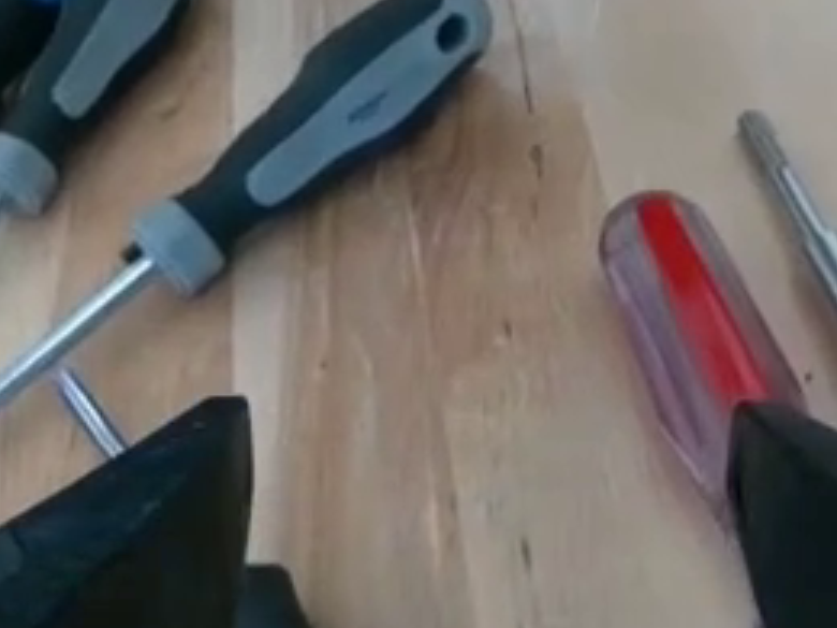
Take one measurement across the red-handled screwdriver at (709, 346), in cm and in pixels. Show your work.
Actual size ≈ 2.3 cm
Edge pixels: (646, 378), (764, 319)
Size in pixels = √((764 − 646)² + (378 − 319)²) = 132 px
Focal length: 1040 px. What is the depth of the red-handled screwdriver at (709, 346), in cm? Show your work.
Distance = focal length × actual size ÷ size in pixels = 1040 × 2.3 ÷ 132 = 18.1 cm
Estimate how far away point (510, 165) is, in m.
0.24
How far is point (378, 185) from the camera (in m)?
0.25
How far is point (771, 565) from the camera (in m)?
0.10
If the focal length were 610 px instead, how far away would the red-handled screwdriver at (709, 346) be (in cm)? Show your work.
Distance = focal length × actual size ÷ size in pixels = 610 × 2.3 ÷ 132 = 10.6 cm
